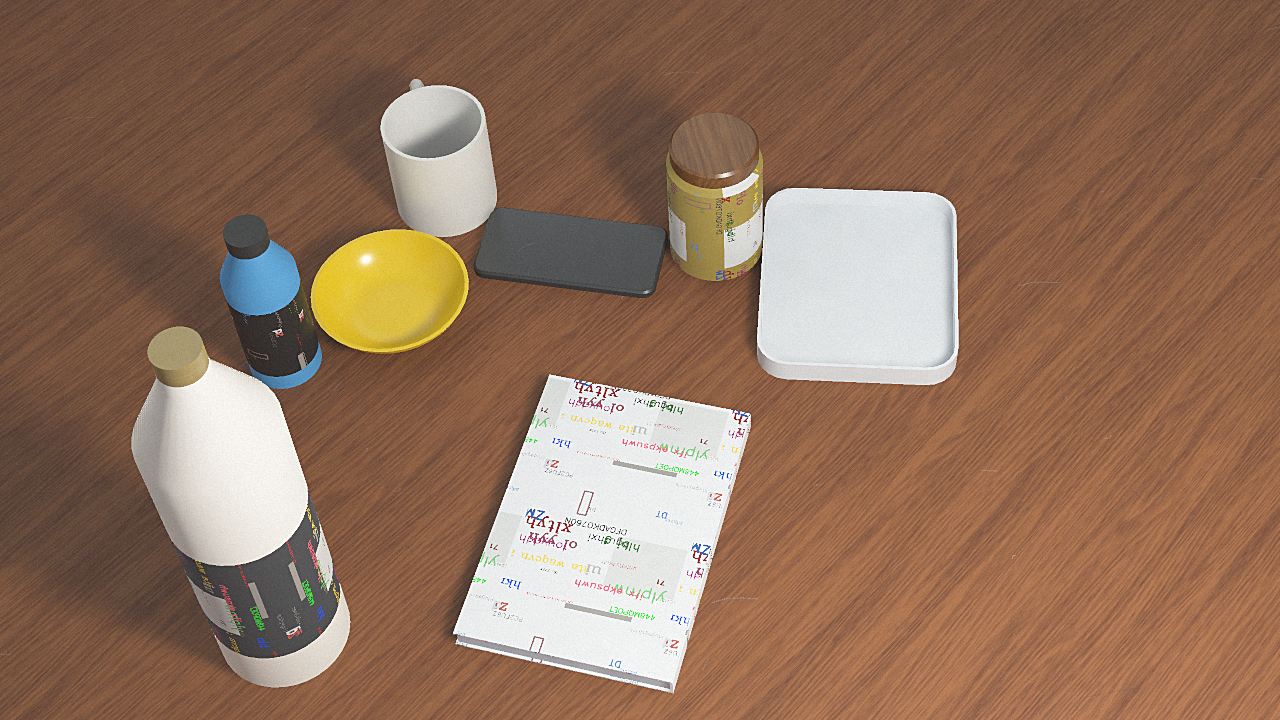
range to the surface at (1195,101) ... 5.1 ft
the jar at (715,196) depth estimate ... 4.5 ft
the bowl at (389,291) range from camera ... 4.8 ft
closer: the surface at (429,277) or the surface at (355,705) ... The surface at (355,705)
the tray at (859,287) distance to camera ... 4.7 ft
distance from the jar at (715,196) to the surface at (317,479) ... 1.1 ft
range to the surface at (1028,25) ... 5.3 ft
